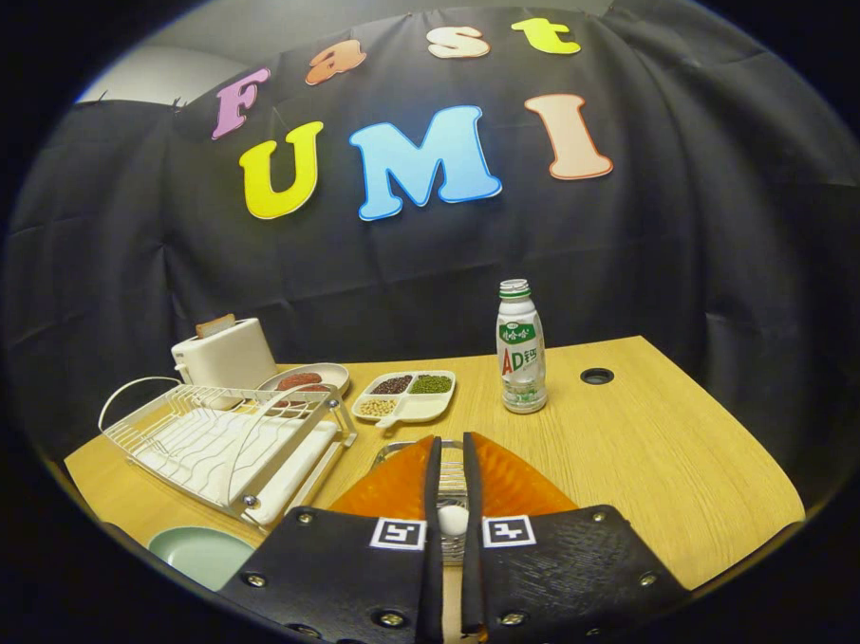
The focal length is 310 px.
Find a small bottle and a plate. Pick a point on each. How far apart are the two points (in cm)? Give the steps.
Small bottle: pixel (521, 337), depth ≈ 37.1 cm
Plate: pixel (420, 405), depth ≈ 44.8 cm
Difference across the image ≈ 18.2 cm
Depth difference = 44.8 - 37.1 = 7.7 cm
Total distance = sqrt(difference across the image^2 + depth difference^2) = sqrt(18.2^2 + 7.7^2) = 19.8 cm
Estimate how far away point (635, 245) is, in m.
0.66
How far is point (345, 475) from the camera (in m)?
0.30
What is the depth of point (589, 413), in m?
0.38
